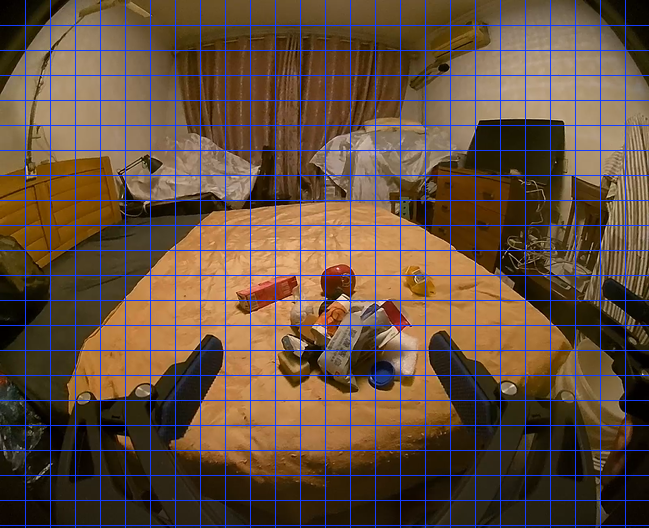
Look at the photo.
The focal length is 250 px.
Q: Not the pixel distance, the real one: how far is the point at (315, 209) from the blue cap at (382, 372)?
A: Around 1.18 m.
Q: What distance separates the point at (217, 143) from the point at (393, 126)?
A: Roughly 1.87 m in a straight line.
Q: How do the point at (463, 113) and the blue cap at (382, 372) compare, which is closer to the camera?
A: The blue cap at (382, 372), I think.
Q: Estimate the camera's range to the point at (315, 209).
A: Around 1.37 m.
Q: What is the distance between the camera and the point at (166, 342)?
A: I'd say 0.38 m.
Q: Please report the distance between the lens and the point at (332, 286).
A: Estimated at 0.53 m.
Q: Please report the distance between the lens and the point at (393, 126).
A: The camera is 2.20 m from the point at (393, 126).
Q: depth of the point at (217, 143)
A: The camera is 2.25 m from the point at (217, 143).
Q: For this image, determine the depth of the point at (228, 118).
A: 2.16 m.
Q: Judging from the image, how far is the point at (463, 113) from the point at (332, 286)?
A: I get 2.34 m.
